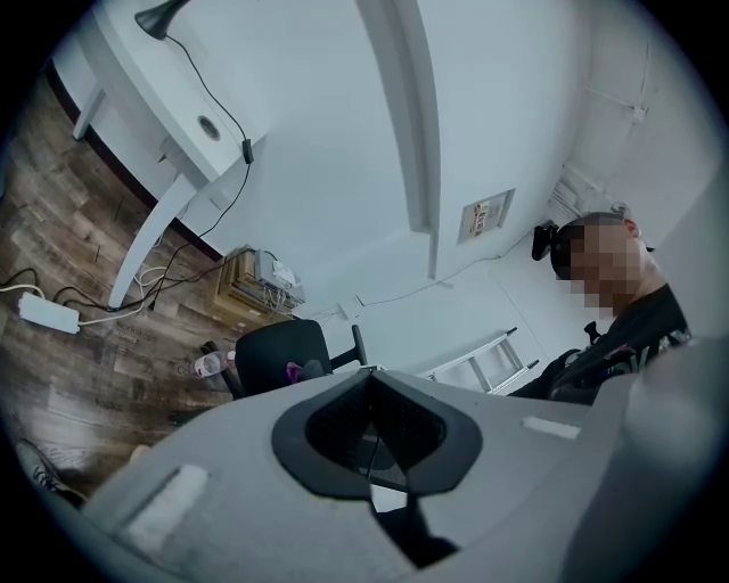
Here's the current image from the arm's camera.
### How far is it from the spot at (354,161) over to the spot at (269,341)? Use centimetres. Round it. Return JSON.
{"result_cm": 87}

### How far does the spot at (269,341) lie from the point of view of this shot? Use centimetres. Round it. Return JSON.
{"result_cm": 48}

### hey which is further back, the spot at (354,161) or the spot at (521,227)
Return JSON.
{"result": "spot at (521,227)"}

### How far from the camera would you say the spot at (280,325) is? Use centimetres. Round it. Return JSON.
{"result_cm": 57}

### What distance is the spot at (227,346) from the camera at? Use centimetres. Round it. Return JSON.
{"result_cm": 78}

